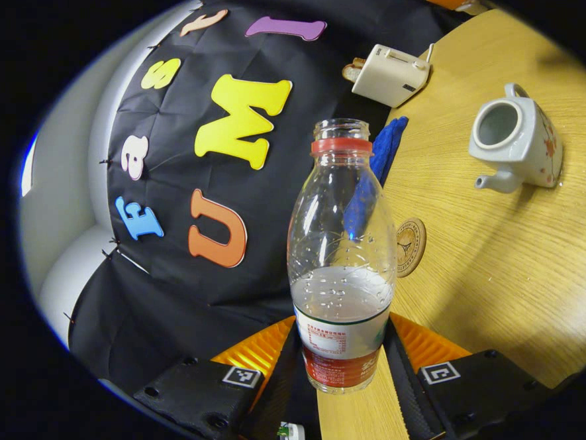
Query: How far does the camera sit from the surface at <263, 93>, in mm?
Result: 567 millimeters
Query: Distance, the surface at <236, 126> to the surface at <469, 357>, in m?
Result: 0.749 meters
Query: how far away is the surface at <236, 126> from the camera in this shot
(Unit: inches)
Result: 24.2 inches
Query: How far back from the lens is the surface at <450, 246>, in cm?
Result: 16.8 centimeters
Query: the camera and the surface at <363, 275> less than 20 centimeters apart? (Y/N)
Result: Y
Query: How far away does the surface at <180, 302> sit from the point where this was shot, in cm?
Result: 82.0 centimeters
